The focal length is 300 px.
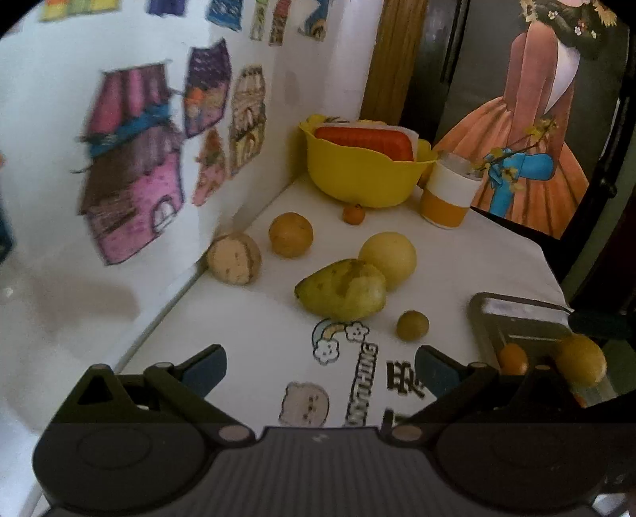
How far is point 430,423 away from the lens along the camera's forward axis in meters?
0.060

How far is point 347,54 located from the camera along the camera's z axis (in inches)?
16.49

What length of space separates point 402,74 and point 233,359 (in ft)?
1.666

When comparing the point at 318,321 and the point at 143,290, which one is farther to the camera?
the point at 318,321

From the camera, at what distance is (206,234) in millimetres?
227

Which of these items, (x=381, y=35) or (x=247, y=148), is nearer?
(x=247, y=148)

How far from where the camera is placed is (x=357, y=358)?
224 millimetres

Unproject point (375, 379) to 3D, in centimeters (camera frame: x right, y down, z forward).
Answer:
(4.1, 7.9, 21.2)

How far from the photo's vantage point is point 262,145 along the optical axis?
290mm

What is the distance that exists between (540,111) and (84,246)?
0.953 metres

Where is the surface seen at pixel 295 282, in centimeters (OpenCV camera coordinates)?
(-2.4, 0.7, 27.9)

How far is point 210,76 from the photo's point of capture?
0.150 meters

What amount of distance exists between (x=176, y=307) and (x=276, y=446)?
207 millimetres

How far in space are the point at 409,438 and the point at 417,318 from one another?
19.4 cm

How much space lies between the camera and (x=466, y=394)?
74 millimetres

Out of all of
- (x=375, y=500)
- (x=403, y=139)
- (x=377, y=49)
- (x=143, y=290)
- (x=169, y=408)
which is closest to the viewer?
(x=375, y=500)

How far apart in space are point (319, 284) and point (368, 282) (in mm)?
38

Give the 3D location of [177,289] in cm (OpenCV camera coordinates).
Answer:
(-12.2, 1.2, 23.2)

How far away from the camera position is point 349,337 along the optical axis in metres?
0.240

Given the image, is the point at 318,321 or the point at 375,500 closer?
the point at 375,500

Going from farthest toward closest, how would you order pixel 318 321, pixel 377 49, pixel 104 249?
pixel 377 49 → pixel 318 321 → pixel 104 249

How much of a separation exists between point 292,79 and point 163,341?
0.324 metres

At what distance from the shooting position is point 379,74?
0.424m
